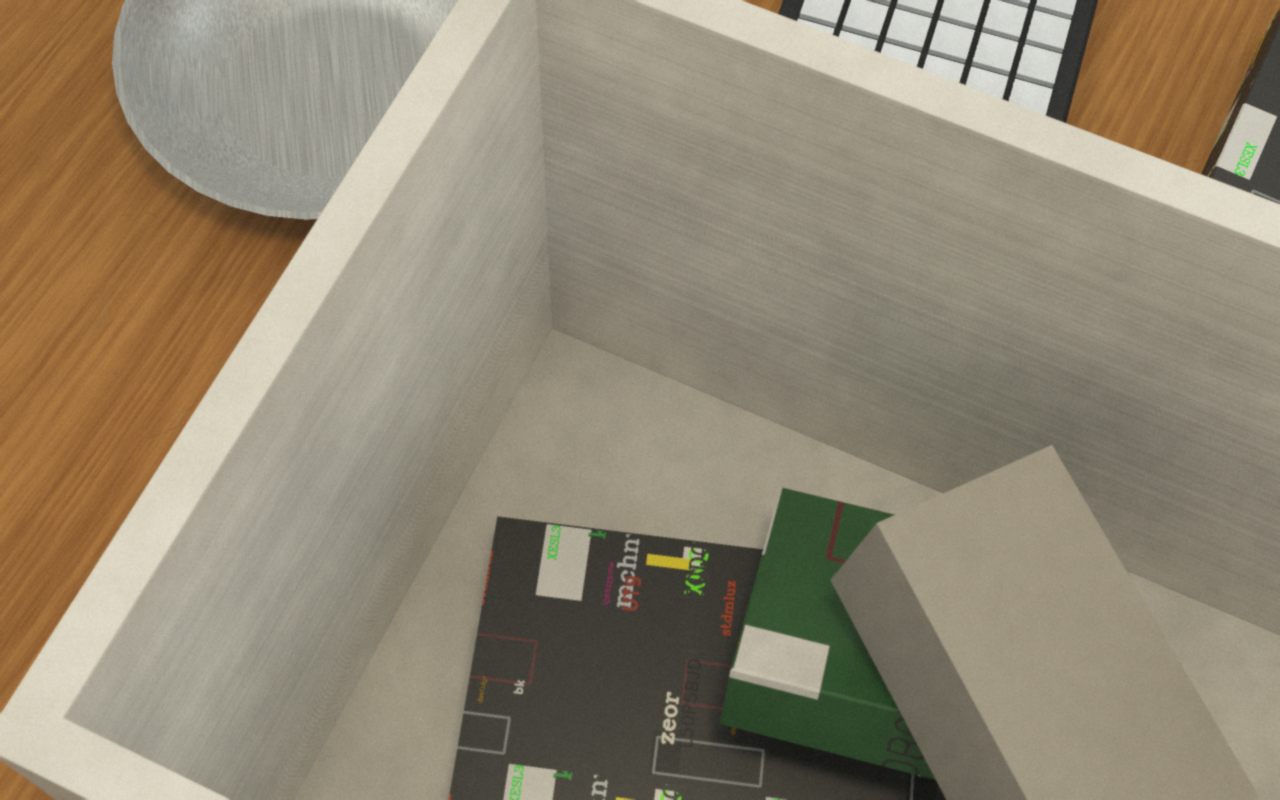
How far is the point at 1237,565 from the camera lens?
0.575 m

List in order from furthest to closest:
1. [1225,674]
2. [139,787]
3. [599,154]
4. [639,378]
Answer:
[639,378] > [1225,674] > [599,154] > [139,787]

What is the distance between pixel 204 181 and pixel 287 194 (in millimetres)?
33

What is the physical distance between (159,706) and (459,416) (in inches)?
7.24

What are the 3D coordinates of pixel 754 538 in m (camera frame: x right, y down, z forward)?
(0.043, 0.052, 0.617)

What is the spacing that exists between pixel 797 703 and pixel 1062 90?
31.8cm

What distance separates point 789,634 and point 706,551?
71 millimetres

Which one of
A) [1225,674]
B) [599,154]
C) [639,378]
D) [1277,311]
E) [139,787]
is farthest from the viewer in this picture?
[639,378]

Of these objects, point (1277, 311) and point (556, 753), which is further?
point (556, 753)

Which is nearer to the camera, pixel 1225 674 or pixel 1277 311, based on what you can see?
pixel 1277 311

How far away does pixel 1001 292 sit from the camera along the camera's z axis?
49.6 cm

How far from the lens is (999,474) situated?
470 millimetres

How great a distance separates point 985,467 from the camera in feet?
1.951

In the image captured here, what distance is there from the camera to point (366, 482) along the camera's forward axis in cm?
50.4

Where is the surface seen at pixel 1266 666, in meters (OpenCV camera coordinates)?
(0.228, 0.097, 0.601)

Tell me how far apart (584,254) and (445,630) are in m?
0.145

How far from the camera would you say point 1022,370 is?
0.528 metres

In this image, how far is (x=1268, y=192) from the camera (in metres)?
0.630

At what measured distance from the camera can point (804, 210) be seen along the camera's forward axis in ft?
1.654

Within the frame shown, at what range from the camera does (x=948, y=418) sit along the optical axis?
576 mm

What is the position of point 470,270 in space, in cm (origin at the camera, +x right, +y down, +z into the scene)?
(-5.3, -4.1, 51.8)

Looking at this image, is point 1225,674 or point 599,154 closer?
point 599,154

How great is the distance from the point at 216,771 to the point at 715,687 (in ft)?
0.562
